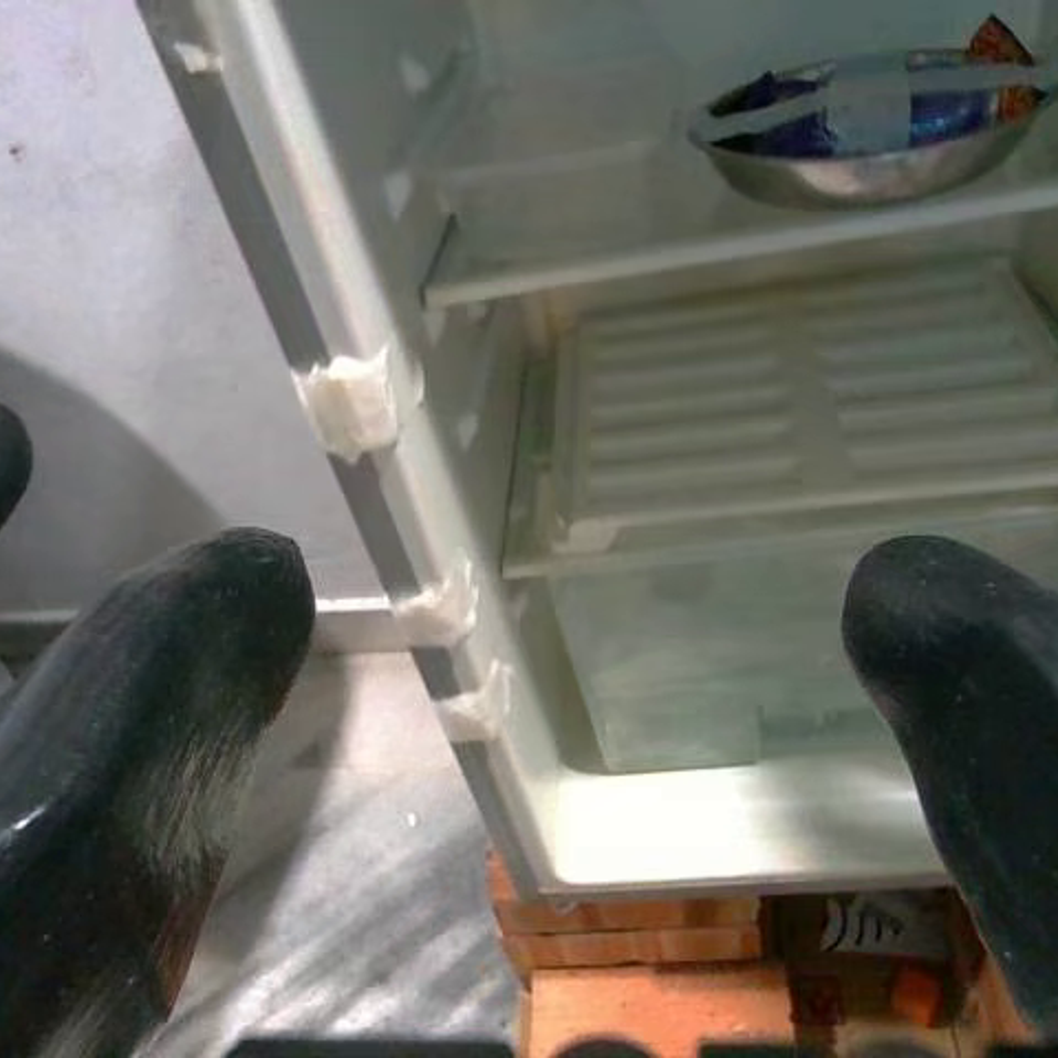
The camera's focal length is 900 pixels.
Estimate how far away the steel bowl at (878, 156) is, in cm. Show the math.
True size ≈ 12.8 cm
Opposite edges: (721, 175), (1021, 139)
Apparent size = √((1021 - 721)² + (175 - 139)²) = 302 px
Distance = focal length · true size / apparent size = 900 · 12.8 / 302 = 38.1 cm
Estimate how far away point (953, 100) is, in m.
0.39
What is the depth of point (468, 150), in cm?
44.8
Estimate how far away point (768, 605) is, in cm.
54.8
